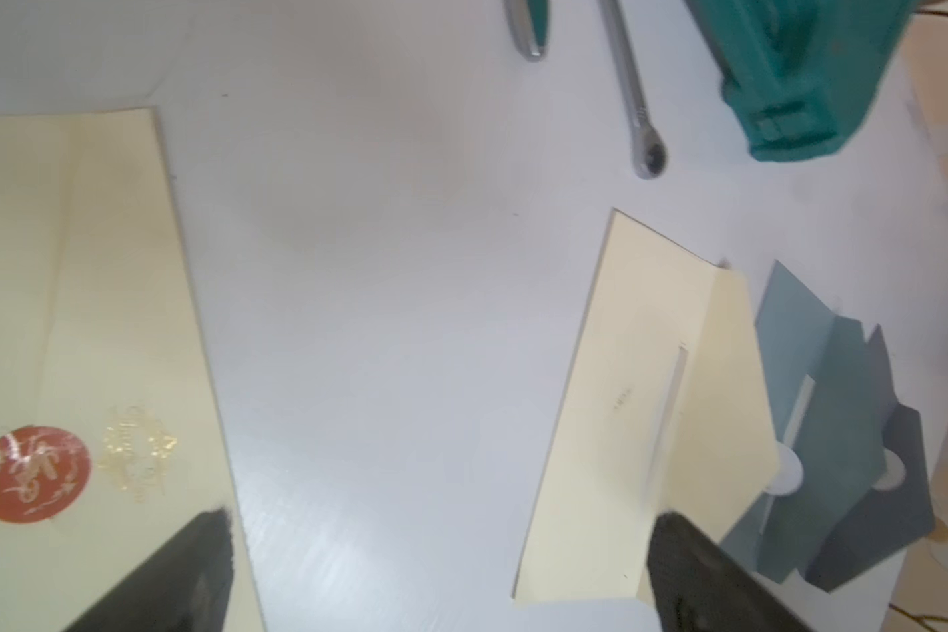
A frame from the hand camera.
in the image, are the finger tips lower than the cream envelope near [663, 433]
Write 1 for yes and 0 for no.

1.

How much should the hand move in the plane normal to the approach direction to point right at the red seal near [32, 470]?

To line the gripper up with the red seal near [32, 470] in its own frame, it should move 14.1 centimetres to the left and 3.5 centimetres down.

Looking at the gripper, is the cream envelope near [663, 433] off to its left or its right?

Going by the photo, right.

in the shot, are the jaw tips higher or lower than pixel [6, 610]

In the shot, the jaw tips appear higher than pixel [6, 610].

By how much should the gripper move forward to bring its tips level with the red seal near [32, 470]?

4.8 centimetres or so.

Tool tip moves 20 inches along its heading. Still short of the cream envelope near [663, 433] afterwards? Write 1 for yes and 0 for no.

0

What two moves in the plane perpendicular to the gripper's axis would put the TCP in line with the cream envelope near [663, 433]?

Shift 15.0 centimetres to the right and 13.2 centimetres down.

